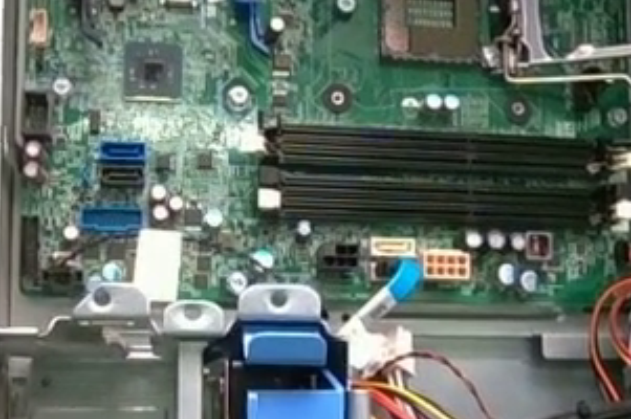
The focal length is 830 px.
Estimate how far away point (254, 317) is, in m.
0.17
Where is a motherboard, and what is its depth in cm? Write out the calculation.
Pixel: (286, 84)
Edge pixels: (24, 59), (617, 59)
Size in the image = 617 - 24 = 593 px
Physical size ~ 23.3 cm
Depth = focal length * physical size / size in the image = 830 * 23.3 / 593 = 32.6 cm
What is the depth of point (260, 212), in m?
0.32
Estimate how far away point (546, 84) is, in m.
0.34
